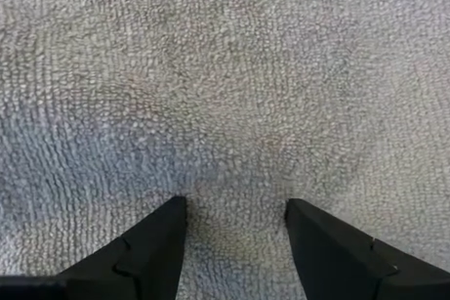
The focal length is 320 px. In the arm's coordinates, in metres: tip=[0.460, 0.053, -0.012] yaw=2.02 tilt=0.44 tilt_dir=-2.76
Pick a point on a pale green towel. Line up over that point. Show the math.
Pale green towel: pixel (221, 98)
Going straight down, the gripper lands at: (242, 214)
Error right in the image ~ -0.008 m
Error up in the image ~ 0.039 m
Image right, in the arm's axes = (cos(yaw), sin(yaw)) = (cos(2.02), sin(2.02)) = (-0.434, 0.901)
Image up, in the arm's axes = (-sin(yaw), cos(yaw)) = (-0.901, -0.434)
Move = error right * image right + error up * image up = -0.008 * (-0.434, 0.901) + 0.039 * (-0.901, -0.434) = (-0.032, -0.024) m
Target = tip + move = (0.460, 0.053) + (-0.032, -0.024) = (0.428, 0.029) m
Length of the move = sqrt((-0.032)**2 + (-0.024)**2) = 0.040 m
Lined up to begin with (within 0.02 m)? 0.040 >= 0.02, so no
